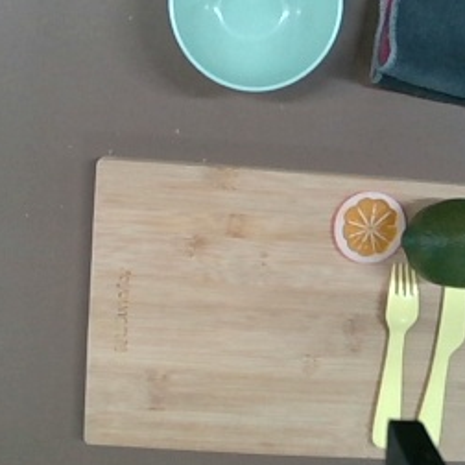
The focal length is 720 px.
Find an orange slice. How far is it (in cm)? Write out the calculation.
Position in the image: (369, 220)
Edges: (369, 192), (369, 262)
Size in pixels = 262 − 192 = 70 px
Real size ≈ 5.6 cm
Depth = focal length × real size ÷ size in pixels = 720 × 5.6 ÷ 70 = 57.6 cm
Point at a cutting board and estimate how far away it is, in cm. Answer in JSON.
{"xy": [235, 340], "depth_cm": 57.7}
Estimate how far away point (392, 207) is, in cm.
55.9
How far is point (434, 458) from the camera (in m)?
0.13
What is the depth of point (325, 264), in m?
0.57
